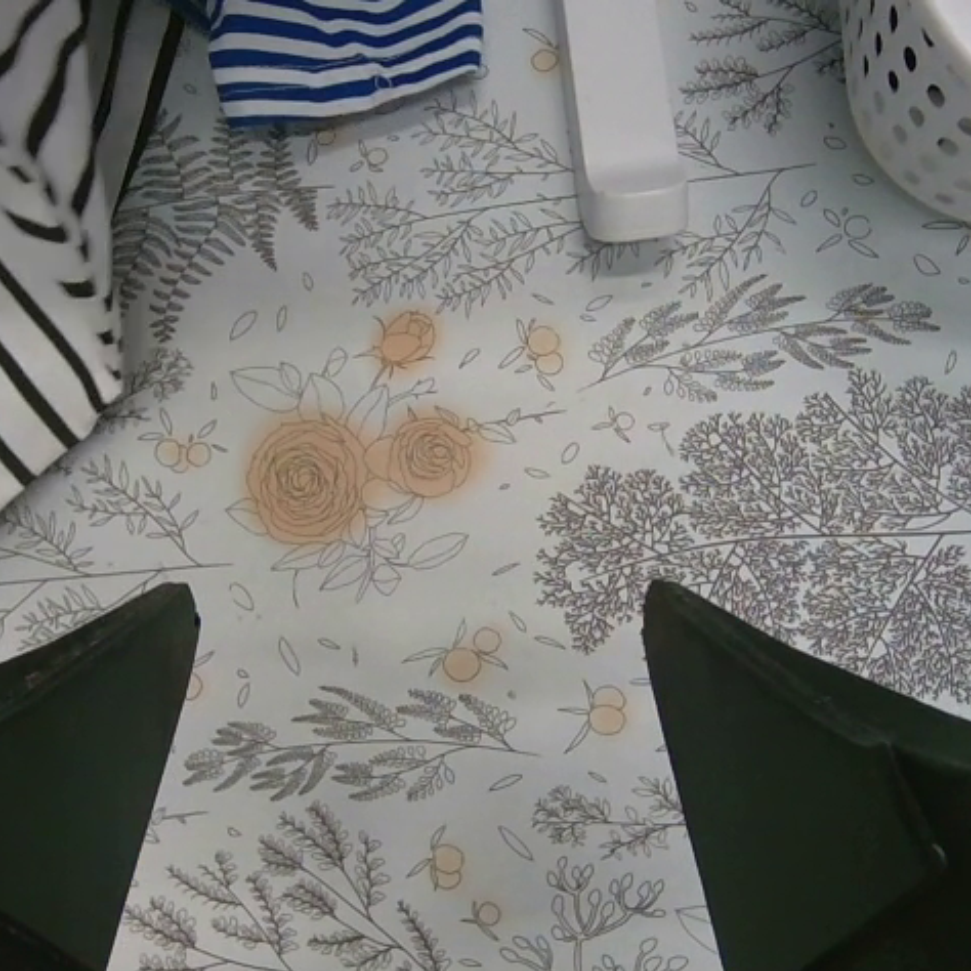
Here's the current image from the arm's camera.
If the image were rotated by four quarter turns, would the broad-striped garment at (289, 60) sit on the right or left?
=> left
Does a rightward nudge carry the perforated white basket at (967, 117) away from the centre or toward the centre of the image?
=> away from the centre
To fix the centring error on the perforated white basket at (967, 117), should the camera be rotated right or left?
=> right
